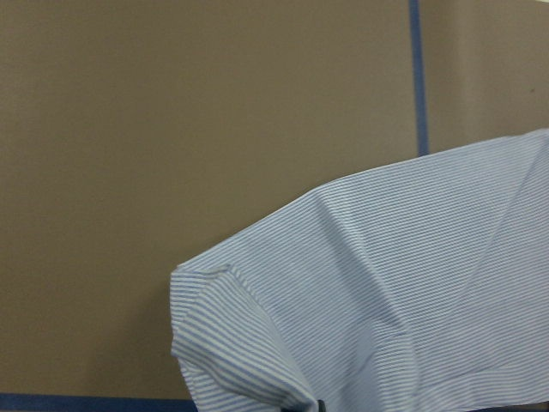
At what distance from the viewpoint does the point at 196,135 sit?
11.70 inches

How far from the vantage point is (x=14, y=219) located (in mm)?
258

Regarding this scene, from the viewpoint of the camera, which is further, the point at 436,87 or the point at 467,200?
the point at 436,87

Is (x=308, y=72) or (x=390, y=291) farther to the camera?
(x=308, y=72)

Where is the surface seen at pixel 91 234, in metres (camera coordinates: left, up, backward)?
(0.121, -0.017, -0.263)

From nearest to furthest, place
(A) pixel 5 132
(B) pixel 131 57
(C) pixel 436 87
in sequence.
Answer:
1. (A) pixel 5 132
2. (B) pixel 131 57
3. (C) pixel 436 87

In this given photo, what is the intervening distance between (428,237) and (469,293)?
51mm

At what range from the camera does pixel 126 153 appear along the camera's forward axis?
11.04 inches

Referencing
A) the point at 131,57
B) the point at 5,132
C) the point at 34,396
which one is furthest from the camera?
the point at 131,57

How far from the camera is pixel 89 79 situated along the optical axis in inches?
11.37

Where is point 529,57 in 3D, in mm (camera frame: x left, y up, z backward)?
(-253, 150, -394)

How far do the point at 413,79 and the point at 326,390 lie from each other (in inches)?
10.69

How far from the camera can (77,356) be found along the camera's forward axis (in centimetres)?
24.5

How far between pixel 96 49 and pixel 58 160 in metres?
0.090

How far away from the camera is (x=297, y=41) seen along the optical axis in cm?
34.6

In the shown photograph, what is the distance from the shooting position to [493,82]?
0.376 metres

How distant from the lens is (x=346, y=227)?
0.955 ft

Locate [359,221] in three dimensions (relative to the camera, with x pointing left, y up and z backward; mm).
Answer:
(-64, -9, -299)

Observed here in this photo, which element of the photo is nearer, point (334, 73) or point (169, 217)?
point (169, 217)

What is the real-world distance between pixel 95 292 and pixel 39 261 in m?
0.041

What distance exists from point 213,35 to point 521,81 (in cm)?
29.5

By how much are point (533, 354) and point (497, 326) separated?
0.034 meters

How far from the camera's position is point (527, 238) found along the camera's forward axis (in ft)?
1.062
